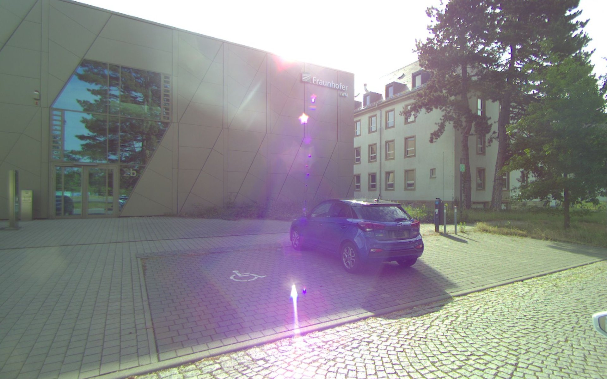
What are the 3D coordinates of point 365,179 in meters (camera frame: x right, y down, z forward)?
(7.61, -1.54, 39.40)

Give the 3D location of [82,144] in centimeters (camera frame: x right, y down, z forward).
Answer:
(-2514, -518, 3509)

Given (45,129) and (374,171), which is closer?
(45,129)

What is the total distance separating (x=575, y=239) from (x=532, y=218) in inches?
212

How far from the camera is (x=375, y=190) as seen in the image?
3784cm

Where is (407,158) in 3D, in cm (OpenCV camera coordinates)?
(1098, -350, 3361)

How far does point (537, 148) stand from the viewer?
14.8m

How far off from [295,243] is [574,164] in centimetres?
1223

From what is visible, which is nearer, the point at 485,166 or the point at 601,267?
the point at 601,267

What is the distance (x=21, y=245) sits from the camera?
26.5 feet

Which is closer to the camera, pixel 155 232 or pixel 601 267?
pixel 601 267

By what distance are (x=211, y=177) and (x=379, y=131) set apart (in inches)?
982

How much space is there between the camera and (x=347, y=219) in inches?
259

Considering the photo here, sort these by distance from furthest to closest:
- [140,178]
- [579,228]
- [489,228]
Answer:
[140,178]
[489,228]
[579,228]

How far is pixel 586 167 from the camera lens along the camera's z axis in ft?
39.5

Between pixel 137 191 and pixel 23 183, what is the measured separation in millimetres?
4470

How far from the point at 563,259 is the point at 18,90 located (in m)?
21.0

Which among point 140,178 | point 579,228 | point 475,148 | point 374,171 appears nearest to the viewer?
point 579,228

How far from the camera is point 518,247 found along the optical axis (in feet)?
31.5

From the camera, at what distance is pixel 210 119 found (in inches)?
705

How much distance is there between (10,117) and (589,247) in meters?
22.5

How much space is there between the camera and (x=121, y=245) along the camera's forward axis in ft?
27.3

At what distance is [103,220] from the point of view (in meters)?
13.3
